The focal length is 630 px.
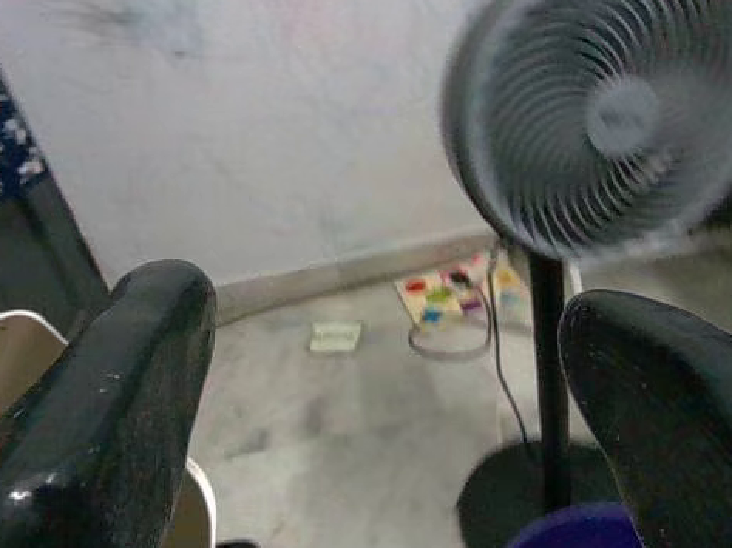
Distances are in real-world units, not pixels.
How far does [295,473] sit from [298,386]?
0.695 ft

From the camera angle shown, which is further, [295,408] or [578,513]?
[295,408]

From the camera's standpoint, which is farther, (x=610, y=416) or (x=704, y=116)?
(x=704, y=116)

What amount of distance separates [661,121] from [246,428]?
942 millimetres

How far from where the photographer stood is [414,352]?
4.284ft

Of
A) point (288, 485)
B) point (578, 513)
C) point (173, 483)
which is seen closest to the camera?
point (173, 483)

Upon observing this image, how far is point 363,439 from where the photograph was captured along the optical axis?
114.6 centimetres

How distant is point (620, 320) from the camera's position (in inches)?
3.47

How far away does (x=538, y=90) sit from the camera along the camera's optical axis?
50.2 centimetres

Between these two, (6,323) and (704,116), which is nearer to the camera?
(6,323)

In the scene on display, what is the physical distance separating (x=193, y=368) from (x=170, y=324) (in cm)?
1.5

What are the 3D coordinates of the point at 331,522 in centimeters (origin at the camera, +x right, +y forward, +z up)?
(-5.7, 101.5, -40.2)

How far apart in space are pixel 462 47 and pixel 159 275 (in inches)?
18.69

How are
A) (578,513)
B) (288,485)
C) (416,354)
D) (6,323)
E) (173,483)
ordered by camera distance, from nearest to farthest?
(173,483) → (6,323) → (578,513) → (288,485) → (416,354)

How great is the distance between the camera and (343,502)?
104.4 centimetres

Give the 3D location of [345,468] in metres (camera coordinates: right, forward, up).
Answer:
(-0.038, 1.100, -0.341)

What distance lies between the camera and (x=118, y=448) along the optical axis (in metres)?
0.06

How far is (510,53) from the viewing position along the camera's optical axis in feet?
1.59

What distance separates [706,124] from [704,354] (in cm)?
53.2

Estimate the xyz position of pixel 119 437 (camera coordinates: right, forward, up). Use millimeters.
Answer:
(-24, 61, -16)

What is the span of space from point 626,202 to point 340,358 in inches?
34.15

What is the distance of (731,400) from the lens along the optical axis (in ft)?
0.22

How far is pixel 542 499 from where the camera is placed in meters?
0.93
